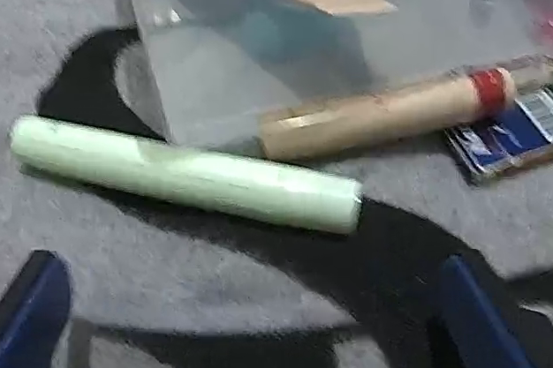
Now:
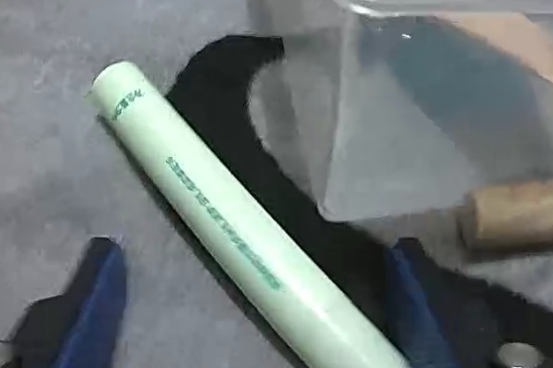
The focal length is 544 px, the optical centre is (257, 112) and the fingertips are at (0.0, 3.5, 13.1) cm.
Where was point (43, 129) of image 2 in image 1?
out of view
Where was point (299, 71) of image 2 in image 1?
[147, 44]
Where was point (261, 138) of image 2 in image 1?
[123, 97]
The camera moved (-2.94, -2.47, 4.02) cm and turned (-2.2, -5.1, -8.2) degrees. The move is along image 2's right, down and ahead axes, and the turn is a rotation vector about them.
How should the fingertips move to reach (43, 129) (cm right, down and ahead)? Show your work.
In image 1: out of view, so can't triangulate
Estimated depth ≈ 14.7 cm
Right of the camera ≈ -6.1 cm
Down from the camera ≈ 0.5 cm
From the fingertips = (right, down, depth) − fingertips = (-6.1, 0.5, 14.7) − (0.0, 3.5, 13.1) = (-6.1, -3.0, 1.6) cm
Between the fingers? no
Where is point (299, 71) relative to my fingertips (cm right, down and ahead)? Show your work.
In image 1: (147, 44)
Lens distortion: small
Without the rotation = (147, 44) rotated by (2.2, 5.1, 8.2) degrees = (208, 12)
Shift in x = 208 − 299 = -91 px
Pixels from centre = 208 − 257 = -49 px
Depth = (focal length × move right − pixels from centre × move ahead) / shift = (544 × (-2.94) − (-49) × 4.02) / (-91) = (-1599.36 − (-196.98)) / (-91) = -1402.38 / (-91) = 15.4 cm
Right of the camera = (x − centre x) × depth / focal length = (299 − 257) × 15.4 / 544 = 1.2 cm
Down from the camera = (y − centre y) × depth / focal length = (71 − 112) × 15.4 / 544 = -1.2 cm
From the fingertips = (right, down, depth) − fingertips = (1.2, -1.2, 15.4) − (0.0, 3.5, 13.1) = (1.2, -4.7, 2.3) cm
Between the fingers? no
